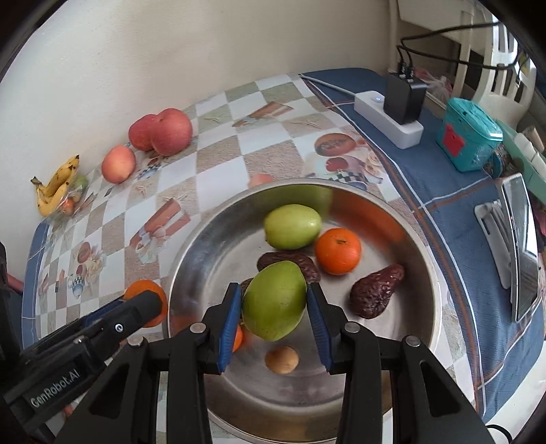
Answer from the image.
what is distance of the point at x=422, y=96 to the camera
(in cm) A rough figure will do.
It's 16 cm away.

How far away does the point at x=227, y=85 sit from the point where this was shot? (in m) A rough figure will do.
That's 0.35 m.

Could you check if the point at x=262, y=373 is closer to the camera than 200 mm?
Yep

